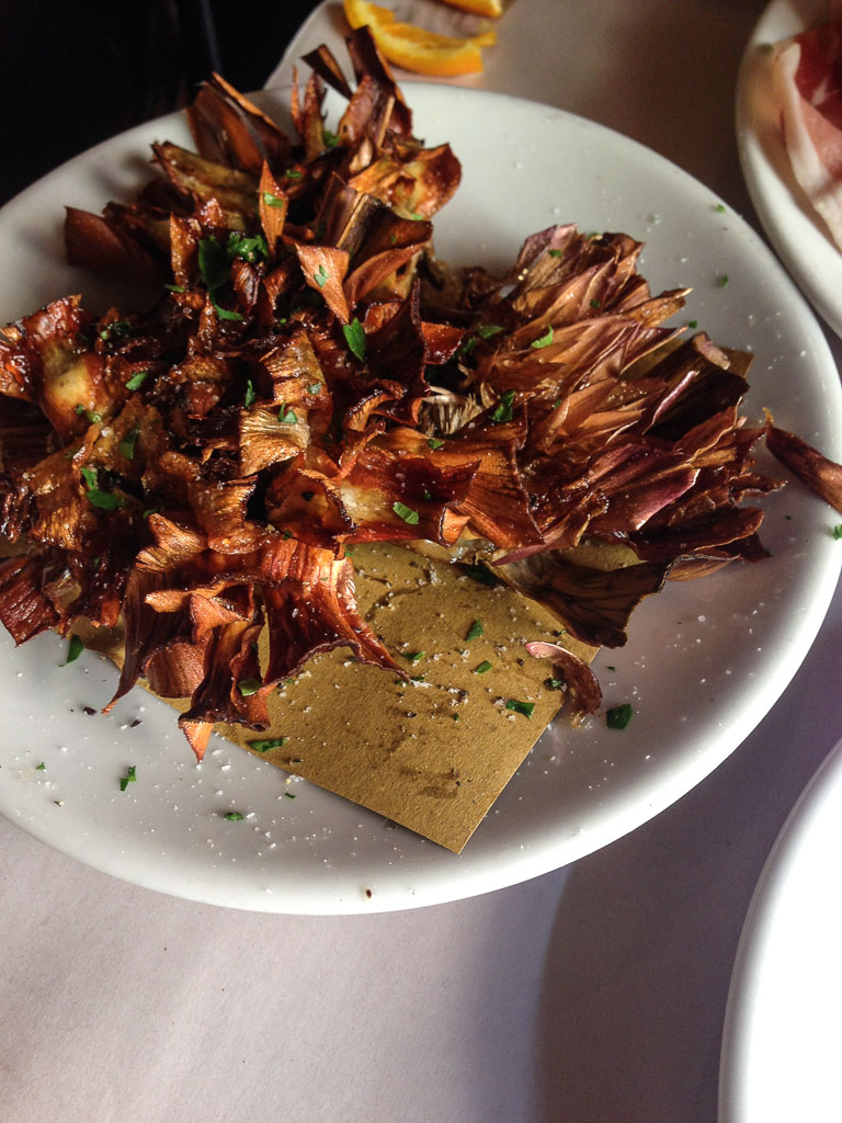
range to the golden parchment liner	323 millimetres
